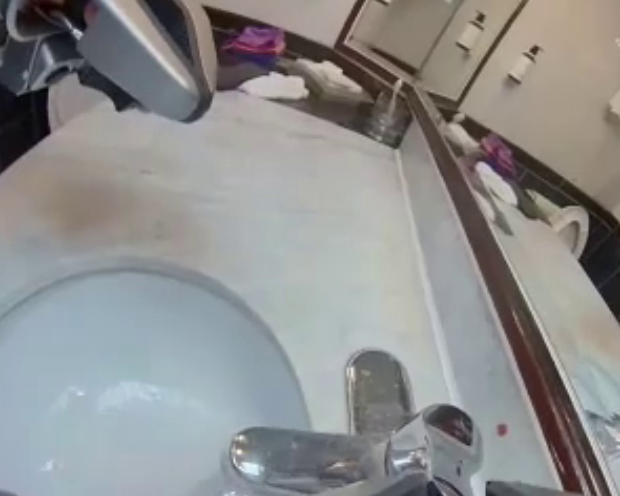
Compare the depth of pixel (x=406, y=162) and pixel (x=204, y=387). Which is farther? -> pixel (x=406, y=162)
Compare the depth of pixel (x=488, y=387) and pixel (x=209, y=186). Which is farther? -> pixel (x=209, y=186)
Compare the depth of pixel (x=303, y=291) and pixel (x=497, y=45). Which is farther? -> pixel (x=497, y=45)
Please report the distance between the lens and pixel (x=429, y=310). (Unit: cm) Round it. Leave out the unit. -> 38
